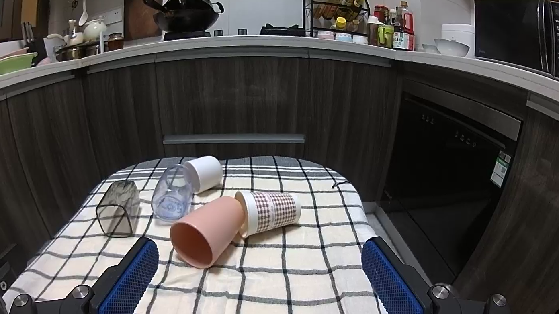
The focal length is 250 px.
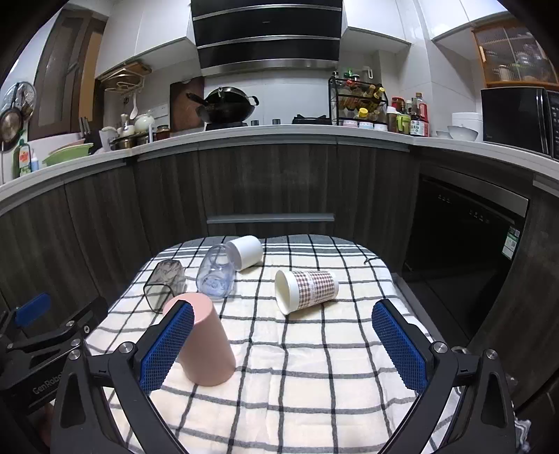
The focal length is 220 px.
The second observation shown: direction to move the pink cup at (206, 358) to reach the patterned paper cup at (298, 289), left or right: right
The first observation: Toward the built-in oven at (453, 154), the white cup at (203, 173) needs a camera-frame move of 0.710 m right, 0.053 m up and 0.121 m forward.
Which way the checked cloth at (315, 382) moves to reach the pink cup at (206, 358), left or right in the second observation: left.
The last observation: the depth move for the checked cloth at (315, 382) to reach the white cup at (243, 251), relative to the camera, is farther
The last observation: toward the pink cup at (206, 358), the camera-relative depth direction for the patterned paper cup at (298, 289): closer
